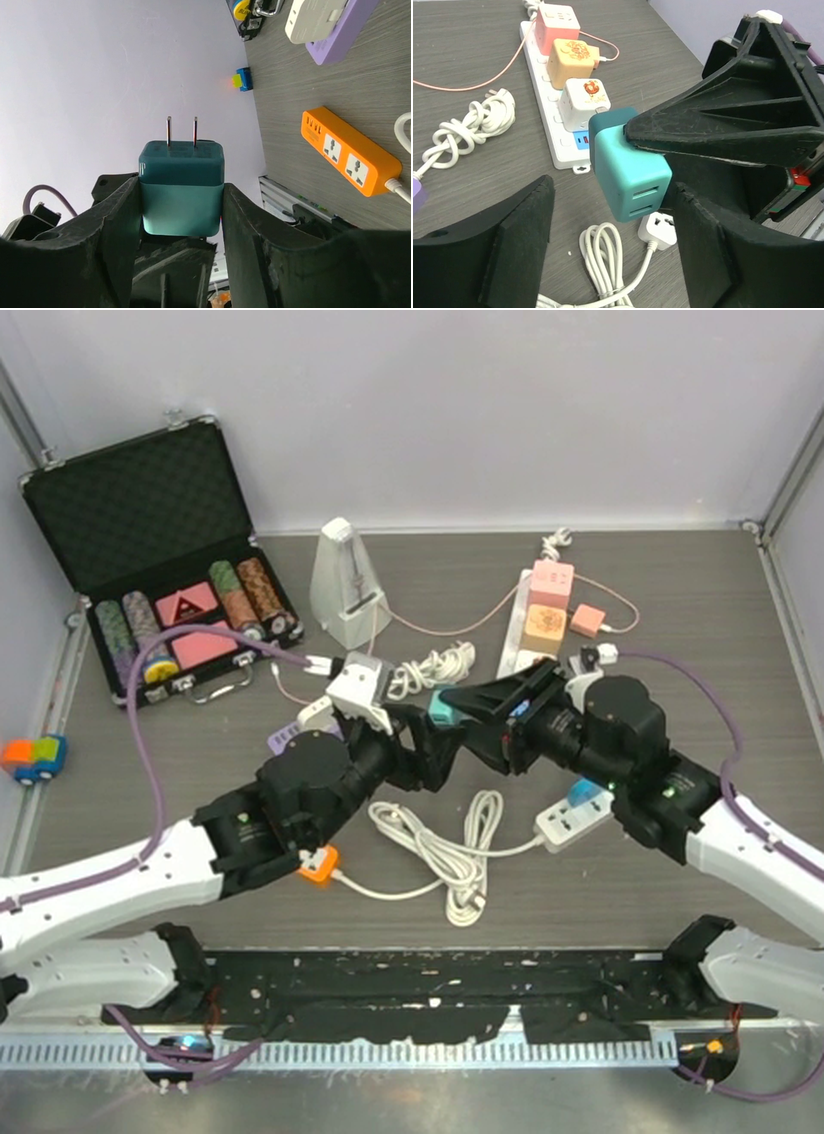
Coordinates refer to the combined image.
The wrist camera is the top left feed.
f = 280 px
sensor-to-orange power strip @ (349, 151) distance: 35.0 centimeters
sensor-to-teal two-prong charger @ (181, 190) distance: 13.1 centimeters
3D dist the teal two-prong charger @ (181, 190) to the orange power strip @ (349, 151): 30.3 centimeters
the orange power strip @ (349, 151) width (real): 5.6 centimeters
